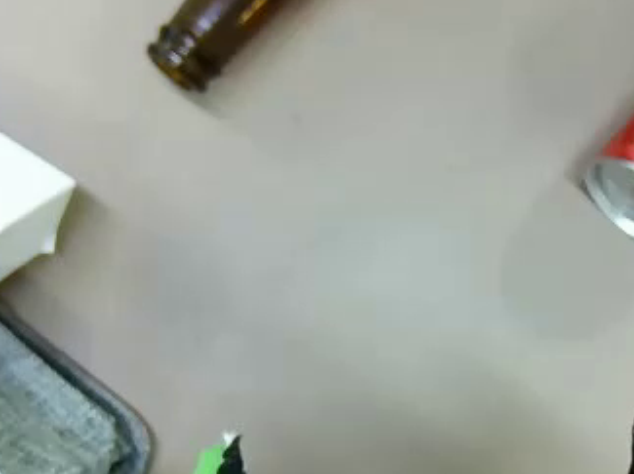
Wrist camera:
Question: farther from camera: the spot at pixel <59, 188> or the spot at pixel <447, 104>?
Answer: spot at pixel <447, 104>

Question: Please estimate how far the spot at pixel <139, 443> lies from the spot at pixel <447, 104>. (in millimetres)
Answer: 167

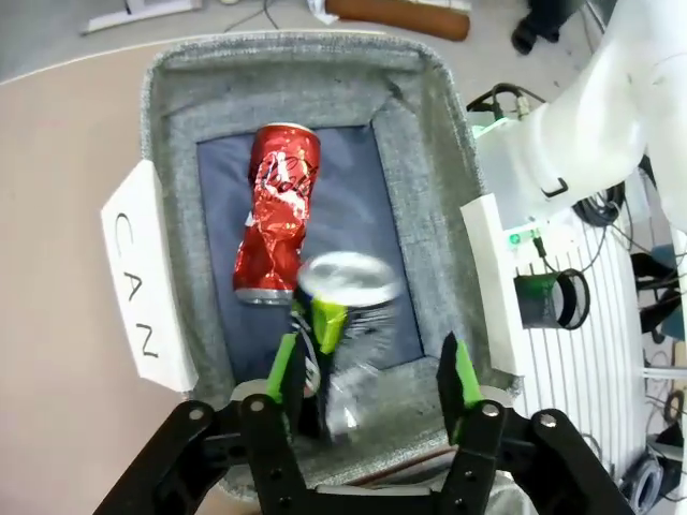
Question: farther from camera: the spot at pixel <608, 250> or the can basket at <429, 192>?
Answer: spot at pixel <608, 250>

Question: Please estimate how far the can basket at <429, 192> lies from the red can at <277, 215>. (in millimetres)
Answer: 135

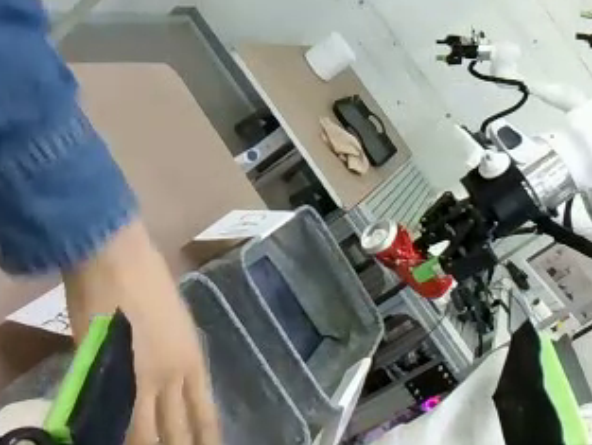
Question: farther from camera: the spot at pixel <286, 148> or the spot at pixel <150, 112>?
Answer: spot at pixel <286, 148>

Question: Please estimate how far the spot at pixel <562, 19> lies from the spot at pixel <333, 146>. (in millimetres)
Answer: 1792

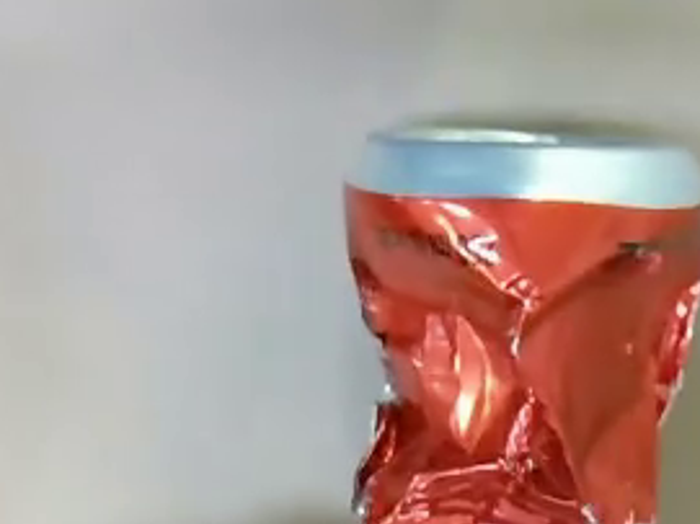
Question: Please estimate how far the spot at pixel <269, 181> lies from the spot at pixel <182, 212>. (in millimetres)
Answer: 17

